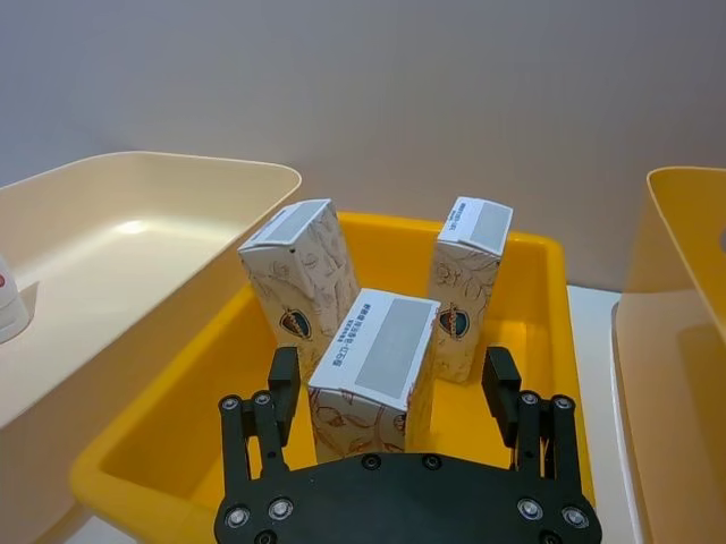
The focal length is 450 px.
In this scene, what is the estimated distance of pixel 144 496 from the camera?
0.149m

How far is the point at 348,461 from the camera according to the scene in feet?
0.398

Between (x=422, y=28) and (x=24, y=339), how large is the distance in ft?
1.229

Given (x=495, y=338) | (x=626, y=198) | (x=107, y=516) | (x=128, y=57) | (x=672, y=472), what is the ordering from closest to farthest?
(x=107, y=516)
(x=672, y=472)
(x=495, y=338)
(x=626, y=198)
(x=128, y=57)

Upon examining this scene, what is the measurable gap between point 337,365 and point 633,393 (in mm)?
184

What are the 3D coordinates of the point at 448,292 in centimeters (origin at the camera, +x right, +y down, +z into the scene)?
(4.6, 1.2, 24.6)

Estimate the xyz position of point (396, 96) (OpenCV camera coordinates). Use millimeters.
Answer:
(25, -139, 352)

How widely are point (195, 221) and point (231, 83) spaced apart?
0.150 metres

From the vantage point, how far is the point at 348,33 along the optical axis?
0.339 meters

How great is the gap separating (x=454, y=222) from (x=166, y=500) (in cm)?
18.5

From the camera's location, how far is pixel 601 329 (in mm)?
332

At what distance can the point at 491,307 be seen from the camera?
32.4cm

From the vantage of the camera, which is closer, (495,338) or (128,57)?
(495,338)

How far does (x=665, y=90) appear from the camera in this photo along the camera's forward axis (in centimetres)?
29.2

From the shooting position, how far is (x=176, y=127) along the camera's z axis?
0.439m

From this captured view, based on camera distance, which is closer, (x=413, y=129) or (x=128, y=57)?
(x=413, y=129)

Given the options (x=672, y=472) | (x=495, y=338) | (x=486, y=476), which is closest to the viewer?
(x=486, y=476)

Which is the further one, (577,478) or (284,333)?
(284,333)

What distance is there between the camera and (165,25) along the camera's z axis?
38.6 cm

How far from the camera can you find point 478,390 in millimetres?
276

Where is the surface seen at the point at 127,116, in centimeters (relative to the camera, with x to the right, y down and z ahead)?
(-24.2, -16.0, 45.2)

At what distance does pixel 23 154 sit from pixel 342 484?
62.1cm

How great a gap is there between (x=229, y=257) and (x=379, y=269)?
0.378 feet
